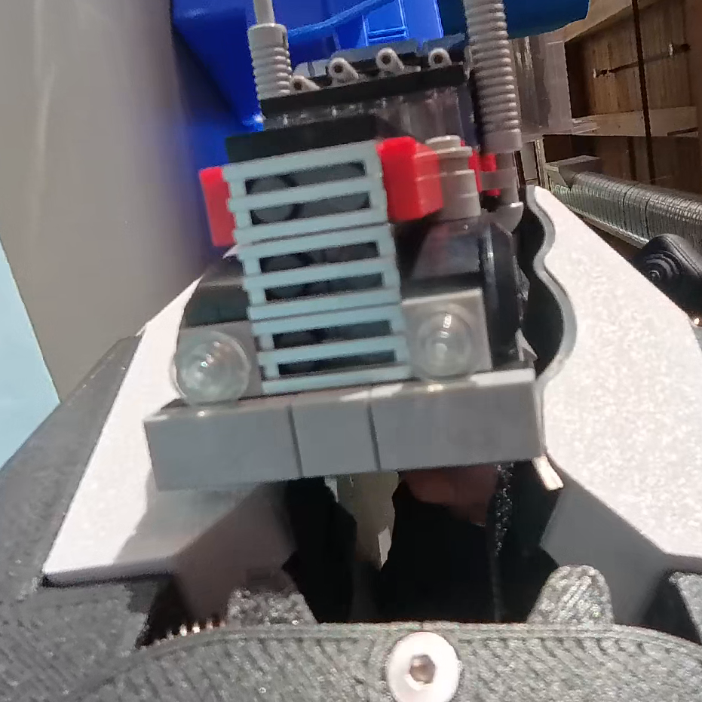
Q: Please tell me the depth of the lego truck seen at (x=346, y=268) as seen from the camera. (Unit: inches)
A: 2.5 in.
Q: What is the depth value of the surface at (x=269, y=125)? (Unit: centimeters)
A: 10.8 cm.
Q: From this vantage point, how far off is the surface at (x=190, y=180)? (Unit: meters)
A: 0.188 m.
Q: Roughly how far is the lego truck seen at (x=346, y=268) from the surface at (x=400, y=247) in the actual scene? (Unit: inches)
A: 0.4 in.
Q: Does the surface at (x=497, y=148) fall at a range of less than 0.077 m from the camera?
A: No.
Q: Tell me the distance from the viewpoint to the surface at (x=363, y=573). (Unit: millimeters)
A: 241 mm.
